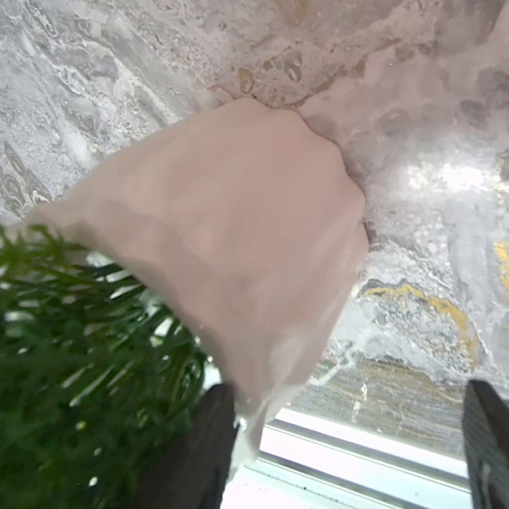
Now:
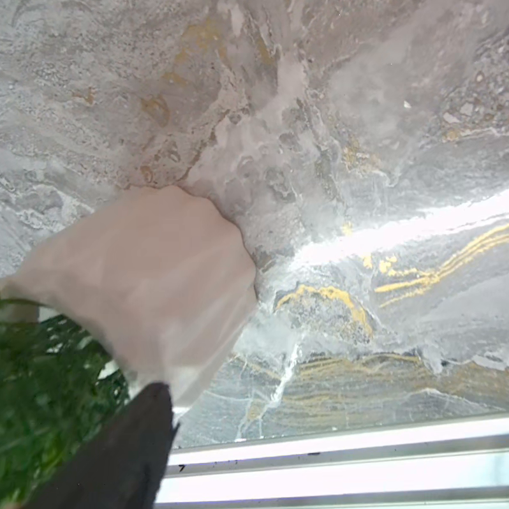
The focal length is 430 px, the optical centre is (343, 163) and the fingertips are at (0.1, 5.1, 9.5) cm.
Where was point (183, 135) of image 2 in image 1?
[316, 49]
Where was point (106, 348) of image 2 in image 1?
[213, 357]
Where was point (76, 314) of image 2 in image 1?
[181, 303]
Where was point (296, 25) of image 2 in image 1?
out of view
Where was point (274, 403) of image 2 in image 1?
[318, 382]
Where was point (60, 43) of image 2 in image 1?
out of view
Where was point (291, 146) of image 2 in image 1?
[472, 120]
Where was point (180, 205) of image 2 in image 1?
[308, 148]
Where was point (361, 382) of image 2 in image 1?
[435, 404]
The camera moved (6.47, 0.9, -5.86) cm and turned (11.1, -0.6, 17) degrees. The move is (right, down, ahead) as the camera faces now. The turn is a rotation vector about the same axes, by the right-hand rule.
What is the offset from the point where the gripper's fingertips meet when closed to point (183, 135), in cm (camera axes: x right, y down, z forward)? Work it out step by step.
Match in image 1: (316, 49)
Lens distortion: small
Corrected for the turn = (316, 49) rotated by (-11.1, 0.6, -17) degrees = (302, 145)
Disparity in x = 302 - 183 = 119 px
Pixels from centre = 302 - 343 = -41 px
Depth = (focal length * move right - pixels from centre * move ahead) / disparity = (430 * 6.47 - (-41) * (-5.86)) / 119 = (2782.1 - 240.26) / 119 = 2541.84 / 119 = 21.4 cm
Right of the camera = (x - centre x) * depth / focal length = (183 - 343) * 21.4 / 430 = -8.0 cm
Down from the camera = (y - centre y) * depth / focal length = (135 - 163) * 21.4 / 430 = -1.4 cm
Offset = (right, down, depth) - fingertips = (-8.0, -1.4, 21.4) - (0.1, 5.1, 9.5) = (-8.1, -6.5, 11.9) cm
Between the fingers? no
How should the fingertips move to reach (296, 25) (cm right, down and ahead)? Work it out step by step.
Match in image 1: out of view, so can't triangulate
Depth ~ 17.9 cm
Right of the camera ~ -1.9 cm
Down from the camera ~ -5.4 cm
Offset = (right, down, depth) - fingertips = (-1.9, -5.4, 17.9) - (0.1, 5.1, 9.5) = (-2.0, -10.5, 8.4) cm
Between the fingers? no
